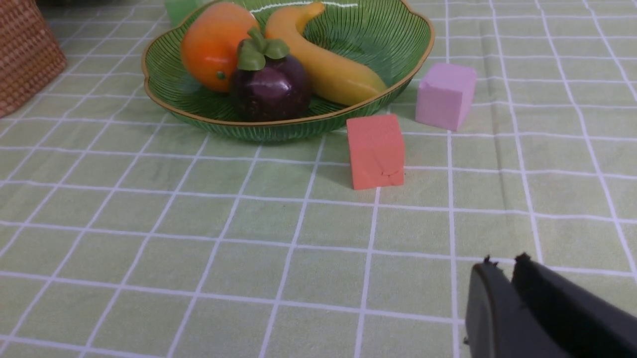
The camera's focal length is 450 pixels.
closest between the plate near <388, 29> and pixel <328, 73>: pixel <328, 73>
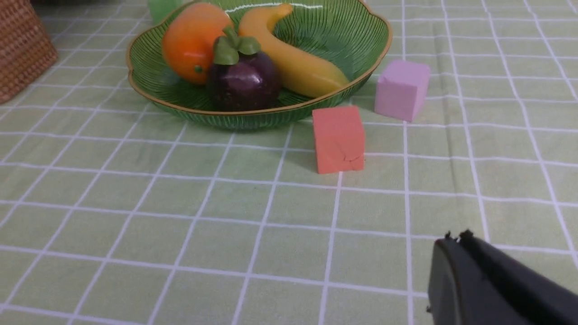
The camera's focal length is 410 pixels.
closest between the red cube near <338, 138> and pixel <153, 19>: the red cube near <338, 138>
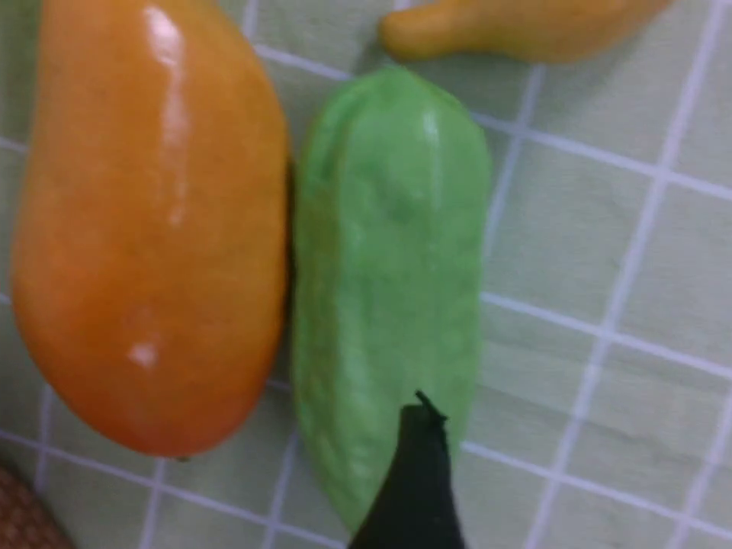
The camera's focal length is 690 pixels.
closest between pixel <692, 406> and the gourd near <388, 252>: the gourd near <388, 252>
